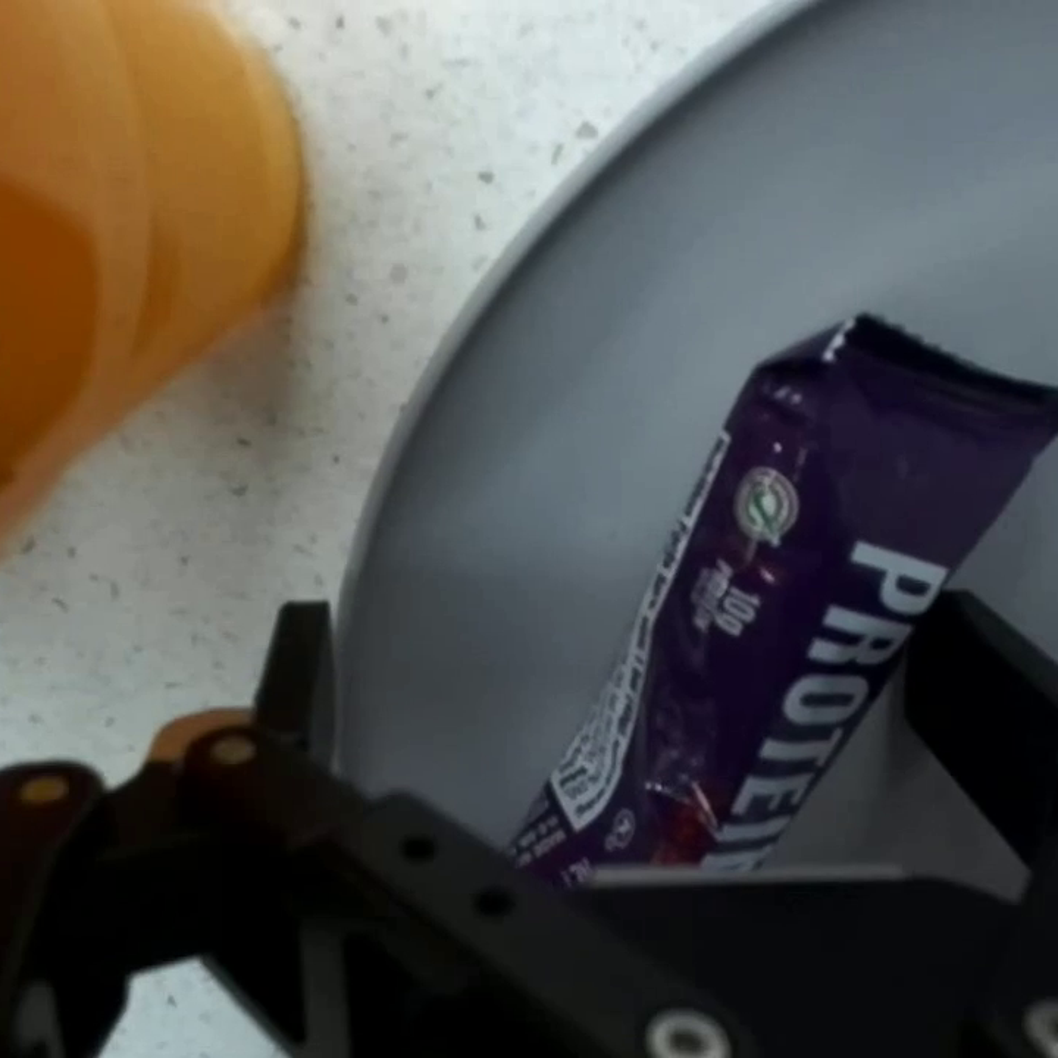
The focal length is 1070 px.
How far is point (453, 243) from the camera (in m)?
0.17
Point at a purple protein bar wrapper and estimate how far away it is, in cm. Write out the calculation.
Location: (763, 647)
Edges: (675, 535), (881, 687)
Span in the image = √((881 − 675)² + (687 − 535)²) = 256 px
Physical span ≈ 3.5 cm
Distance = focal length × physical span ÷ span in the image = 1070 × 3.5 ÷ 256 = 14.6 cm
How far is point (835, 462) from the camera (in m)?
0.13
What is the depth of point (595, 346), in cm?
16.0
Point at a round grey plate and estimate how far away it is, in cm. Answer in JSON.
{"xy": [484, 589], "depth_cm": 17.6}
